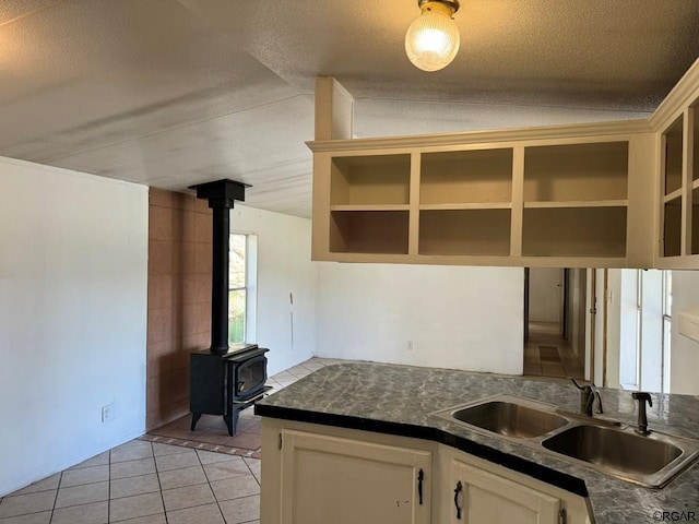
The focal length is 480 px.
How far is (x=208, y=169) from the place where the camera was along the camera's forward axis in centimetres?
372

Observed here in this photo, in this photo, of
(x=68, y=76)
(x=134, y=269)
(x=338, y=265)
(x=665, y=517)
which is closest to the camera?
(x=665, y=517)

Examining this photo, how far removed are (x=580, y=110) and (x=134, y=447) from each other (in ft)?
12.3

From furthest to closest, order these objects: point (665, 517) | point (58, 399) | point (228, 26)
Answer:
point (58, 399) → point (228, 26) → point (665, 517)

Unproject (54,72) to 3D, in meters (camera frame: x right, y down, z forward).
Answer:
(-1.23, -0.79, 1.99)

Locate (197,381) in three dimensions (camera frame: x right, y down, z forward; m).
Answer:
(-1.27, 1.00, 3.97)

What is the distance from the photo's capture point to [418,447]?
68.0 inches

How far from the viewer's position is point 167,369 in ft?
13.9

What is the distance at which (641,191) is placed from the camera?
5.82 feet

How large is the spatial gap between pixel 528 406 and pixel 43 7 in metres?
2.31

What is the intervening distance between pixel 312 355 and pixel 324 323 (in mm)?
497

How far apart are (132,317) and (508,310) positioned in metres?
4.40

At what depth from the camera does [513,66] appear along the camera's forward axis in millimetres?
1809

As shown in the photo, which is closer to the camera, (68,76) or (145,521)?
(68,76)

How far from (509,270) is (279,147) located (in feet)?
12.5

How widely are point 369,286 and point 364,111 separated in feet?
13.9

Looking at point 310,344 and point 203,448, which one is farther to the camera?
point 310,344

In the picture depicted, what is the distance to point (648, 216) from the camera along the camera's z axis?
1767 mm

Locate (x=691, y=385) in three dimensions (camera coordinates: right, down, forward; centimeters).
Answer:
(171, 62, 238)

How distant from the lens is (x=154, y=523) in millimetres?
2623

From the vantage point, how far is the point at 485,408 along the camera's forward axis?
2.01 m

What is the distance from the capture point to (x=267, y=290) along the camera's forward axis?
575 centimetres

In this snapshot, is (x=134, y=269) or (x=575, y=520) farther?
(x=134, y=269)
